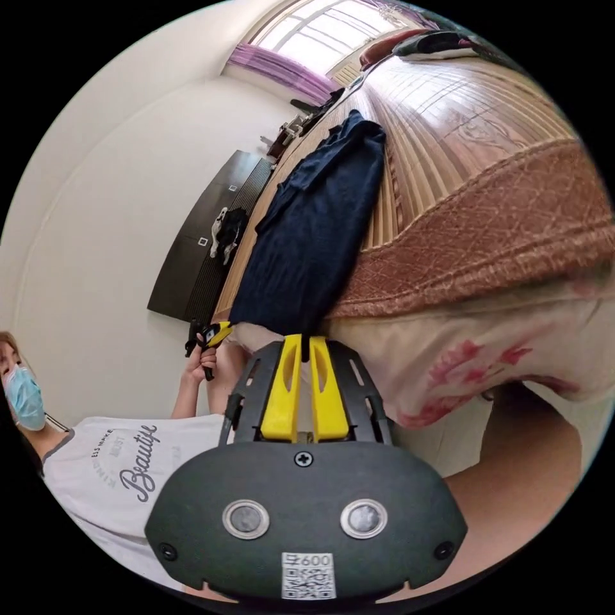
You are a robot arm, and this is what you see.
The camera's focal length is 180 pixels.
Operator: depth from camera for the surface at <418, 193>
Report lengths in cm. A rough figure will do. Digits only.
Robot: 13
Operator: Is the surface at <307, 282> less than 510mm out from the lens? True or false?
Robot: True.
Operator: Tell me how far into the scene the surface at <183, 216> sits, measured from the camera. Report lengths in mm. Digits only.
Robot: 1597
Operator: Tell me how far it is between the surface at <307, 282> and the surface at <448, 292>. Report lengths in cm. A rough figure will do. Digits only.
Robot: 18
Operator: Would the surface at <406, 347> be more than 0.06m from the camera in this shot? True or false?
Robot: True.
